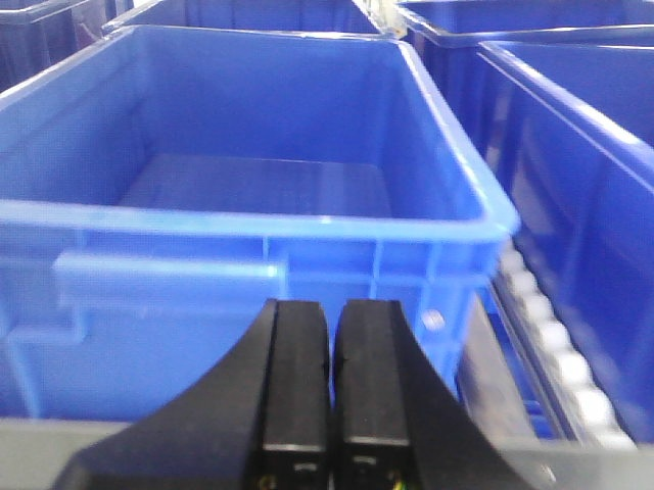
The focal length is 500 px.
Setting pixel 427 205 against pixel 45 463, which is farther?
pixel 427 205

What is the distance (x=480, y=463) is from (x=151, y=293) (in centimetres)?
19.8

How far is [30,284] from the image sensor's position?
0.814 feet

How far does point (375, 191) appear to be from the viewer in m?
0.589

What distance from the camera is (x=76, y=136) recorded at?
0.442m

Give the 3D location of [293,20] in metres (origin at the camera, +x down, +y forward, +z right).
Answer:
(-0.415, 1.042, -0.044)

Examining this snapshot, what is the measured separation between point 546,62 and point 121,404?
2.029ft

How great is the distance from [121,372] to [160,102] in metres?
0.416

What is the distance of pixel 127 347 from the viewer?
267 mm

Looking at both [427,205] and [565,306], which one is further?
[565,306]

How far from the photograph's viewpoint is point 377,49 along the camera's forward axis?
23.09 inches

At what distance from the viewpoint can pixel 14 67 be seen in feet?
2.348

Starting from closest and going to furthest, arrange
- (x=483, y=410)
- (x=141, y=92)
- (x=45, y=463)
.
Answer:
1. (x=45, y=463)
2. (x=483, y=410)
3. (x=141, y=92)

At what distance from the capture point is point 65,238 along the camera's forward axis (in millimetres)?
233

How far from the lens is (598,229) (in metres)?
0.372

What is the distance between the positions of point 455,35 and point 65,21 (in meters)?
0.586

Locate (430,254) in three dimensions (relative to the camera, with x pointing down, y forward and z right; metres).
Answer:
(0.015, 0.238, 0.055)

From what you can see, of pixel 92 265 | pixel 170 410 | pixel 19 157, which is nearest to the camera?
pixel 170 410

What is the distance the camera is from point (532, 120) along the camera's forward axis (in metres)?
0.487

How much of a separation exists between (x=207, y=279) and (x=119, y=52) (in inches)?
15.26

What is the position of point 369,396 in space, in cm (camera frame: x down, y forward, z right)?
(3.0, 8.7, 0.9)

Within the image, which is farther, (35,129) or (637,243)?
(35,129)
